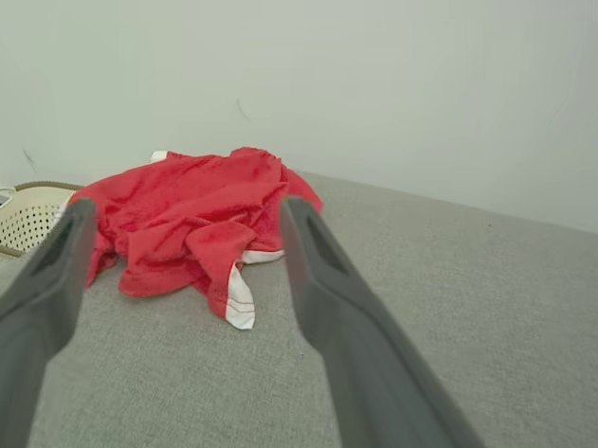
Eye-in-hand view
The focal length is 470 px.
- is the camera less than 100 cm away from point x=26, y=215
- yes
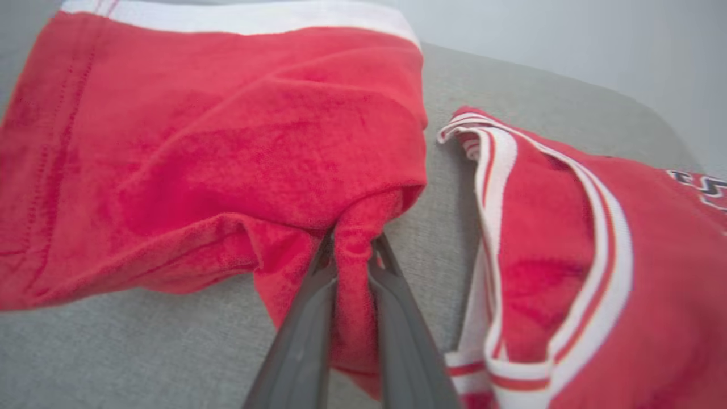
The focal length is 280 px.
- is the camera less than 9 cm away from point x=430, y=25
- no
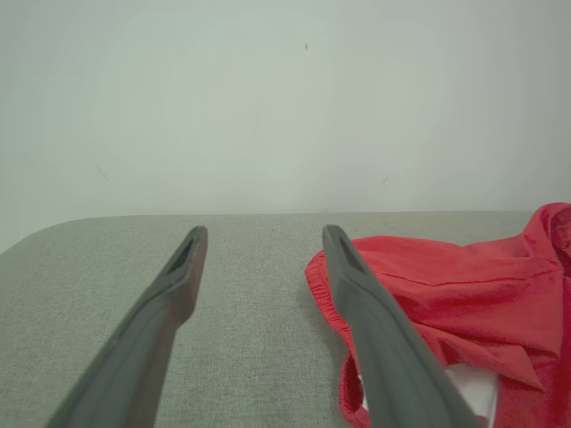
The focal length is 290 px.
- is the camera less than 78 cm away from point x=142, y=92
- yes
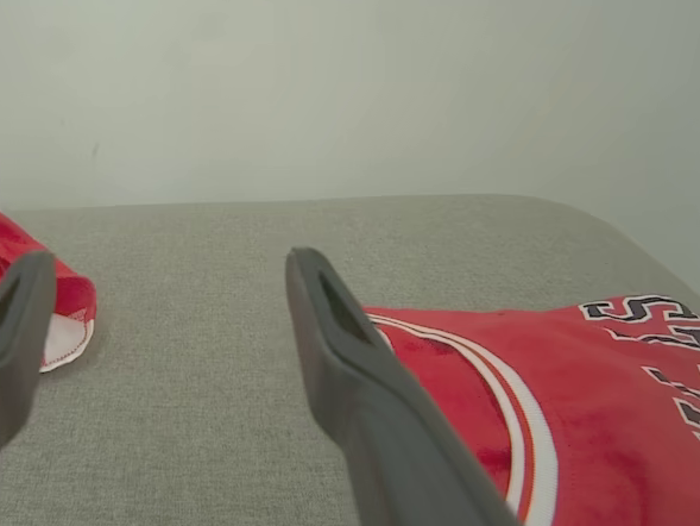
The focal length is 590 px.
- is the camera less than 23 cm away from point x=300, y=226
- no
